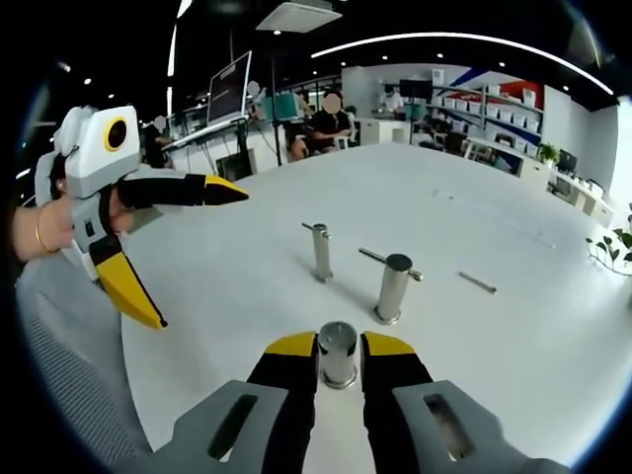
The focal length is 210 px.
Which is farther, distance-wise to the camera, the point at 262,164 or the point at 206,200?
the point at 262,164

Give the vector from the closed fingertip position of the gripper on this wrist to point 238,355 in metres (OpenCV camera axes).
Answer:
(-0.079, 0.034, 0.018)

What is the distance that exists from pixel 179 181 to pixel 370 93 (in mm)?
5604

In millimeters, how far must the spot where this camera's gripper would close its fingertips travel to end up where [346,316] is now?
54

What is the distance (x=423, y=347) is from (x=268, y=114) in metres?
1.99

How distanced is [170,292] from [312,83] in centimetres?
578.2

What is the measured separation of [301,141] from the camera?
6.864 feet

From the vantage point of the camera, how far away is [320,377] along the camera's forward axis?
131 mm

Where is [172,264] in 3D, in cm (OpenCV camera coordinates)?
(-22.9, 3.4, 24.3)

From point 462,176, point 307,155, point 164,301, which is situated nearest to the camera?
point 164,301

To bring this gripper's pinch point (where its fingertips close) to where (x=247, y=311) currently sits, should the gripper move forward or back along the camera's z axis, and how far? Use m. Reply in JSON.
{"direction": "forward", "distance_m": 0.058}

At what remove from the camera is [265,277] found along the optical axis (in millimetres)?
221

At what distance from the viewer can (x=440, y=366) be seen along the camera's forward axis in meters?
0.13

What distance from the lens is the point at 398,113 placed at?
11.990ft

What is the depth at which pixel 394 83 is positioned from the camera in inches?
154.90

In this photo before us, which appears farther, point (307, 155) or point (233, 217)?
point (307, 155)

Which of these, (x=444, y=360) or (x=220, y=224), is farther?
(x=220, y=224)

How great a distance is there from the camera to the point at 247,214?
0.35m

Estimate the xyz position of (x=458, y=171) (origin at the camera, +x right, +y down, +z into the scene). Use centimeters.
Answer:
(42.4, -22.8, 56.4)

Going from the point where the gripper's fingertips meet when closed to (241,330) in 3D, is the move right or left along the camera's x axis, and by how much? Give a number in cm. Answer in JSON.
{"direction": "left", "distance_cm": 8.3}

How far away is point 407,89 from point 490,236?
3.99 m

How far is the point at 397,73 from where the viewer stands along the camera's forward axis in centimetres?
382.7

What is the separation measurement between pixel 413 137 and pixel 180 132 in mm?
4915

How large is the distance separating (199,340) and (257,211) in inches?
9.88

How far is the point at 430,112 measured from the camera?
3967 mm

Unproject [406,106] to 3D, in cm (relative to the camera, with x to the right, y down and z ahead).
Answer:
(146.3, -255.3, 317.1)

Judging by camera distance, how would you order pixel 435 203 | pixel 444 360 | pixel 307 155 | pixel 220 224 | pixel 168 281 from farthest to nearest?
1. pixel 307 155
2. pixel 435 203
3. pixel 220 224
4. pixel 168 281
5. pixel 444 360
